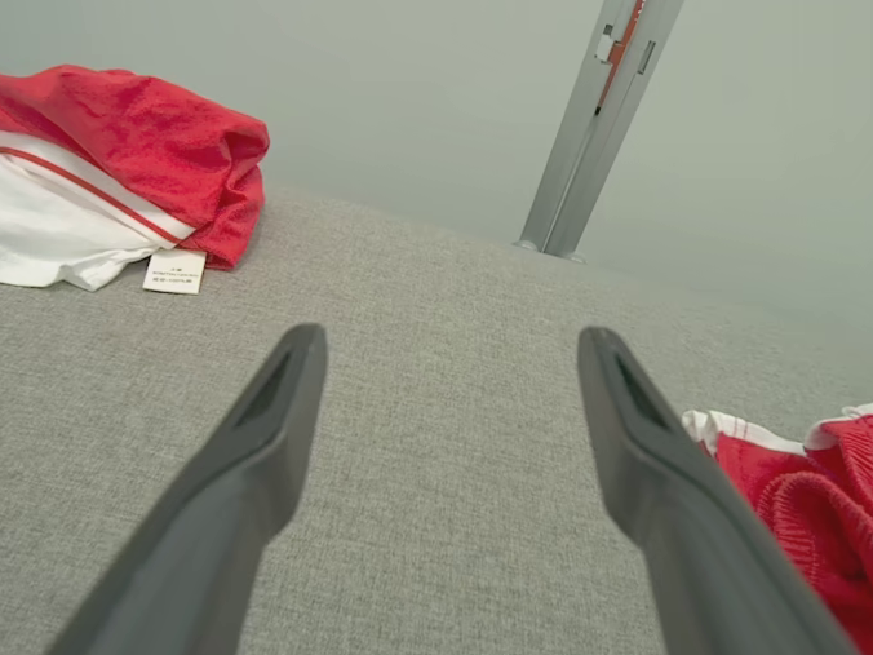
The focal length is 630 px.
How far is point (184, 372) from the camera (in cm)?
26.7
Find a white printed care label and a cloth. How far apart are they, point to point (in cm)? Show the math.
White printed care label: pixel (177, 264), depth ≈ 32.2 cm
Cloth: pixel (102, 169), depth ≈ 31.2 cm
Difference across the image ≈ 5.7 cm
Depth difference = 32.2 - 31.2 = 1.0 cm
Distance = √(difference across the image² + depth difference²) = √(5.7² + 1.0²) = 5.8 cm
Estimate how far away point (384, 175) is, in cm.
76.3
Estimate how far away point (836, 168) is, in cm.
71.9
